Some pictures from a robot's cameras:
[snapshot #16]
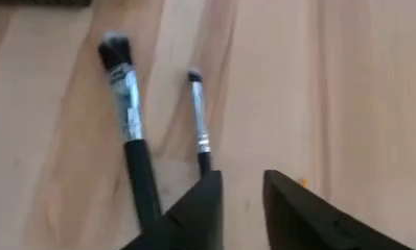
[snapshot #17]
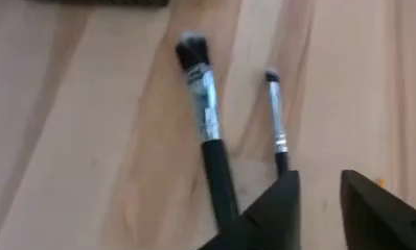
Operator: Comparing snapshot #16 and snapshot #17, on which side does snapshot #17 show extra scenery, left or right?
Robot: left
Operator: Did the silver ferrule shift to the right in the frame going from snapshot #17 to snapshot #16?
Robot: no
